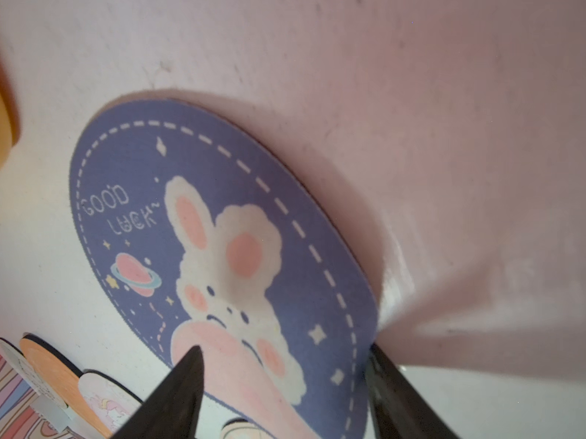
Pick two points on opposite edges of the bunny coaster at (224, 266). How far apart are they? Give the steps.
Real size ≈ 16.5 cm
Edges: (91, 121), (365, 420)
Size in pixels = √((365 - 91)² + (420 - 121)²) = 406 px
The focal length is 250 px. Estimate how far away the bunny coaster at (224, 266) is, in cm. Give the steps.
Distance from the camera = focal length · real size / size in pixels = 250 · 16.5 / 406 = 10.2 cm
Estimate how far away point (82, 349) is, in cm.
27.4
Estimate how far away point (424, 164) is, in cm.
6.4
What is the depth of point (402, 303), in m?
0.084
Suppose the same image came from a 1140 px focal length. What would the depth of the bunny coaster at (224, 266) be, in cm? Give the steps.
Distance from the camera = focal length · real size / size in pixels = 1140 · 16.5 / 406 = 46.3 cm
